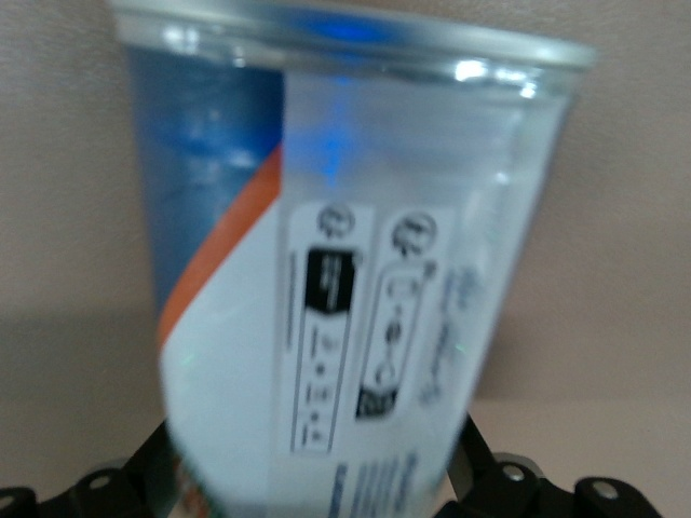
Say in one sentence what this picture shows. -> A blurry close-up shows a clear plastic container with a blue, orange and white label, in front of a plain beige-grey surface, with black gripper parts at the bottom.
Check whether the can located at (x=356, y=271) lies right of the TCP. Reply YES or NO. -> YES.
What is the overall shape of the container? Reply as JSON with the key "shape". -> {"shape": "tapered cup, wider at the top"}
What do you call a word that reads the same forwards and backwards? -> It is called a palindrome.
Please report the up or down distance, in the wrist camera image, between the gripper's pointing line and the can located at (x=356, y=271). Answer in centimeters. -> Up: 6.6 cm.
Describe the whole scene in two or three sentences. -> A see-through tub with a printed label fills most of the view, and the image is blurred. The label has a dark blue area, an orange curved stripe and a pale section with small recycling-style panels and part of a barcode. Behind it is a plain beige-grey surface, and black gripper parts with screws show at the lower corners.
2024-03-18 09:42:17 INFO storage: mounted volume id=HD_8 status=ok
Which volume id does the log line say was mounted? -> The mounted volume id is HD_8.
